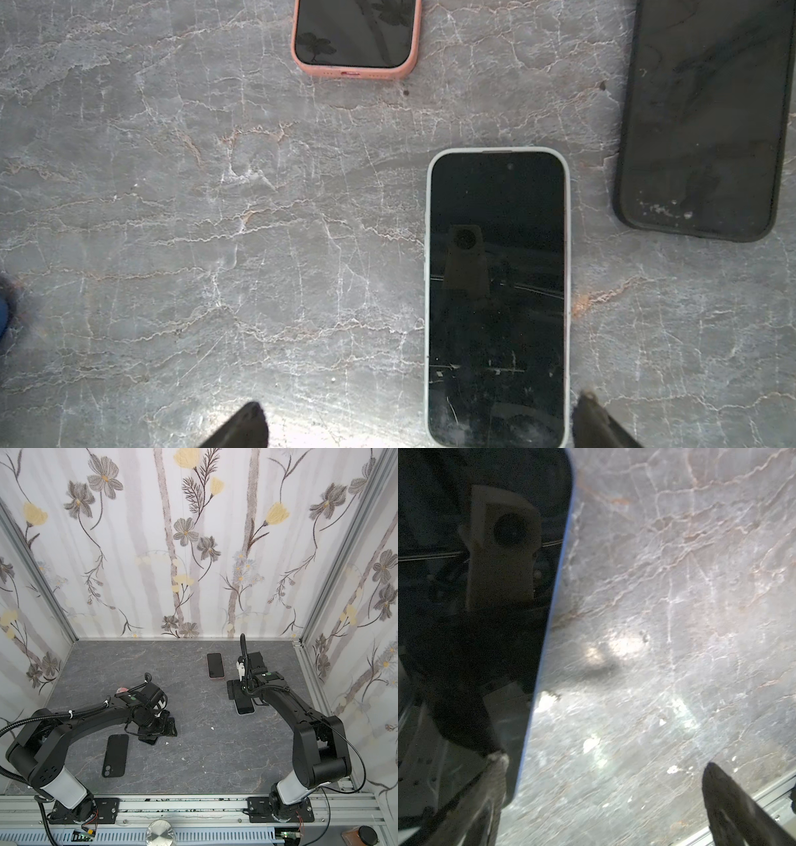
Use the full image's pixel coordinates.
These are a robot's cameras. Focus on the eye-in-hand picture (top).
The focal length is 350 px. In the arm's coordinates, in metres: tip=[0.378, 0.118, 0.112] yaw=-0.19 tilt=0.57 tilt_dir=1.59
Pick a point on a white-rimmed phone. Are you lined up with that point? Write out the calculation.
White-rimmed phone: pixel (498, 302)
Spot straight below the gripper: (436, 341)
Offset right in the image: about 0.033 m
Offset up in the image: about 0.020 m
Image right, in the arm's axes = (cos(yaw), sin(yaw)) = (cos(-0.19), sin(-0.19)) = (0.982, -0.189)
Image up, in the arm's axes = (-sin(yaw), cos(yaw)) = (0.189, 0.982)
Move = offset right * image right + offset up * image up = 0.033 * (0.982, -0.189) + 0.020 * (0.189, 0.982) = (0.036, 0.013) m
Goal = tip + move = (0.378, 0.118) + (0.036, 0.013) = (0.414, 0.131) m
Length of the move = sqrt(0.036^2 + 0.013^2) = 0.038 m
Lined up (within 0.02 m)? 0.038 >= 0.02, so no
